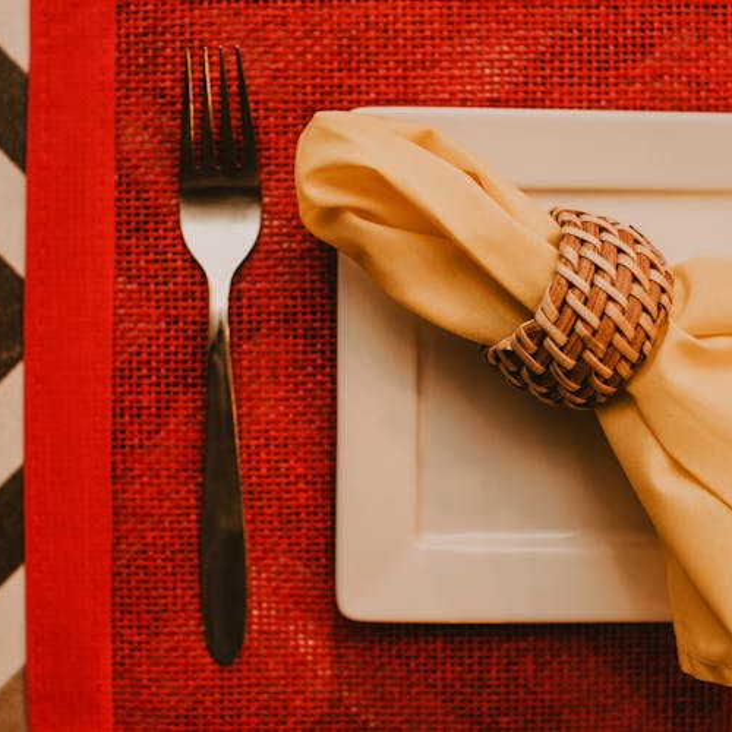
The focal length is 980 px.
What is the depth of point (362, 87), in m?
0.336
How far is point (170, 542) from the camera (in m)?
0.336
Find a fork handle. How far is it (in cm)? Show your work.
Location: (223, 510)
Opposite edges: (223, 314), (223, 662)
Size in the image = 662 − 314 = 348 px
Physical size ≈ 11.7 cm
Depth = focal length × physical size ÷ size in the image = 980 × 11.7 ÷ 348 = 32.9 cm
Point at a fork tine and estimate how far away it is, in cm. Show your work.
Location: (186, 123)
Opposite edges: (183, 179), (186, 51)
Size in the image = √((186 − 183)² + (179 − 51)²) = 128 px
Physical size ≈ 4.2 cm
Depth = focal length × physical size ÷ size in the image = 980 × 4.2 ÷ 128 = 32.2 cm
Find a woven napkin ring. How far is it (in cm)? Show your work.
Location: (590, 315)
Opposite edges: (542, 400), (637, 230)
Size in the image = √((637 − 542)² + (400 − 230)²) = 195 px
Physical size ≈ 5.5 cm
Depth = focal length × physical size ÷ size in the image = 980 × 5.5 ÷ 195 = 27.6 cm
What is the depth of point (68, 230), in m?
0.335
